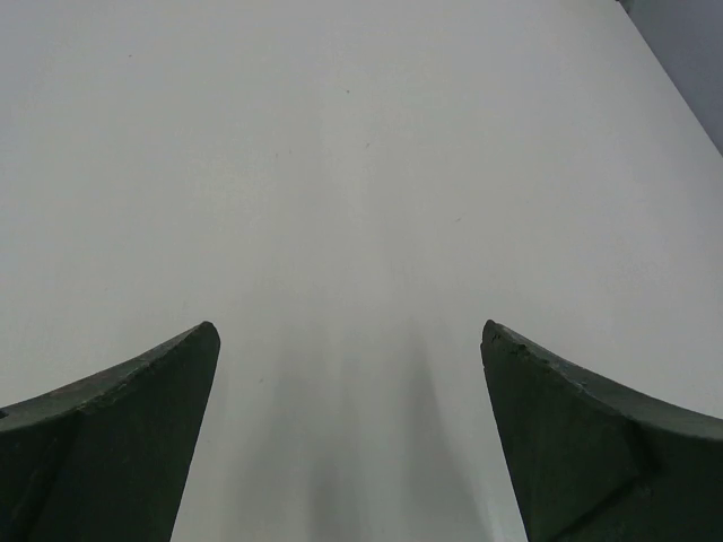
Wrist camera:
Input: Which is more close to camera, pixel <69, 107> or pixel <554, 274>? Answer in a sentence.
Output: Of pixel <69, 107> and pixel <554, 274>, the one in front from the camera's view is pixel <554, 274>.
Input: Along the viewing direction, how far away is pixel <303, 72>? Answer in a sentence.
Output: Along the camera's viewing axis, pixel <303, 72> is 33.2 cm out.
Input: Distance of pixel <62, 285> from the lens? Answer in a sentence.
Output: Along the camera's viewing axis, pixel <62, 285> is 23.7 cm out.
Input: Tell me how far into the scene pixel <315, 387> sits, measured from the camera. Answer in a sentence.
Output: Measured from the camera, pixel <315, 387> is 20.7 cm away.
Input: Camera distance of pixel <521, 181>? Answer in a sentence.
Output: In camera coordinates, pixel <521, 181> has a depth of 27.3 cm.
